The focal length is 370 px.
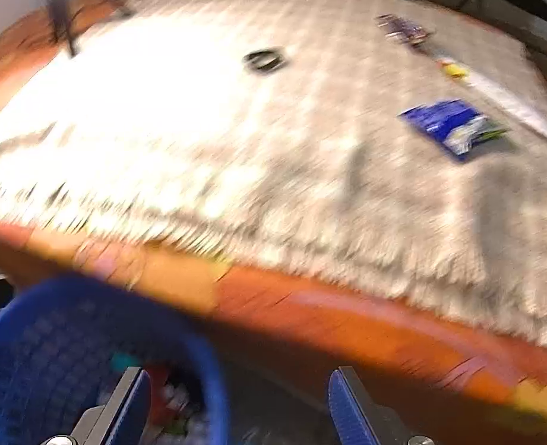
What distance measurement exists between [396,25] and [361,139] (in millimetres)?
242

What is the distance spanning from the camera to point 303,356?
0.203 meters

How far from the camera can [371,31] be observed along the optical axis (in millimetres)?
411

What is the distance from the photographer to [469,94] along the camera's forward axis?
13.19 inches

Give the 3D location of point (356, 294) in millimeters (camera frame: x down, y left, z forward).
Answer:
(41, -49, 208)

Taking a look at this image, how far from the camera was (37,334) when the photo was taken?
0.289 meters

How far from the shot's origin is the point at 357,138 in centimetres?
27.6

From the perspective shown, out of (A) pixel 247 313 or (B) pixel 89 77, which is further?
(B) pixel 89 77

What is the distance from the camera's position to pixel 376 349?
0.189 metres

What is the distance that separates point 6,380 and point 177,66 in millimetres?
369

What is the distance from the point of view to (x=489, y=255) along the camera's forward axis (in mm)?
213

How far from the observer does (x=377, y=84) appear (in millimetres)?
329

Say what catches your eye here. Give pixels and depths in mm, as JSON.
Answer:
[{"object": "blue wrapper", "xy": [449, 126], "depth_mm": 269}]

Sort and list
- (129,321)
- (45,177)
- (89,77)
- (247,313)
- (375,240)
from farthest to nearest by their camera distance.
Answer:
(89,77), (129,321), (45,177), (375,240), (247,313)

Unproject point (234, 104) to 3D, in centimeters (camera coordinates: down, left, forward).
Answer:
(-10.4, 3.2, 30.8)

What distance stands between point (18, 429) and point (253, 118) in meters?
0.381

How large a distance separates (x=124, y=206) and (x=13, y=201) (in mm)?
121
